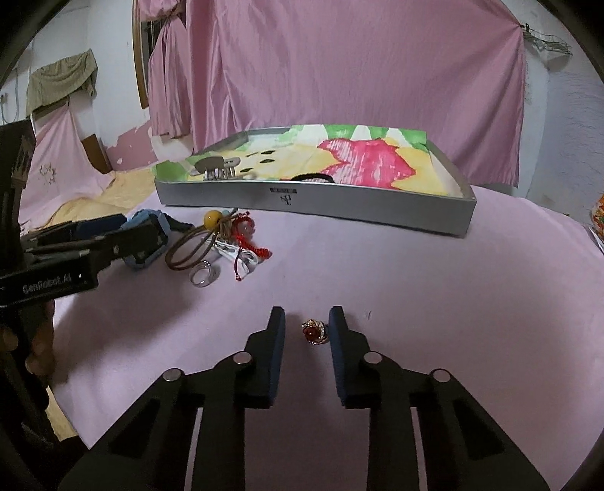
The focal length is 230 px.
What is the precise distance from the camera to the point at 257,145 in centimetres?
38.9

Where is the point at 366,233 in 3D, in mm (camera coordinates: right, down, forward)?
(50, -17, 182)

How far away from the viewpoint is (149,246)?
0.445ft

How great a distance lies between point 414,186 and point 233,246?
0.206m

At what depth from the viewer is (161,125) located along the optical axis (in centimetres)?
119.6

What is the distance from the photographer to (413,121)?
77.0cm

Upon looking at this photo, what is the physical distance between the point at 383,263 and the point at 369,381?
0.102m

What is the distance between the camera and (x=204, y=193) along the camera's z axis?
0.712 ft

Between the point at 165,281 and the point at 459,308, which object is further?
the point at 165,281

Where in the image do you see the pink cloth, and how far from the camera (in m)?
(415,283), 0.142 m

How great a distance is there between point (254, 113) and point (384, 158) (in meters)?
0.782

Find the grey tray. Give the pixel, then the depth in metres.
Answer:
(317, 204), 0.192 metres

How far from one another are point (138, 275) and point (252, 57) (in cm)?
102.4

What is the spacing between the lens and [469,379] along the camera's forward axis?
0.291 feet

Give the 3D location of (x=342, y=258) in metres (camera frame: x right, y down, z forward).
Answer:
(0.028, 0.003, 0.164)

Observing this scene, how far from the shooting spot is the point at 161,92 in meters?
1.033

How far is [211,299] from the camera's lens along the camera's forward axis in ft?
0.469

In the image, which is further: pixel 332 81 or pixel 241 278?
pixel 332 81

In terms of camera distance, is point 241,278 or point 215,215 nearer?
point 241,278
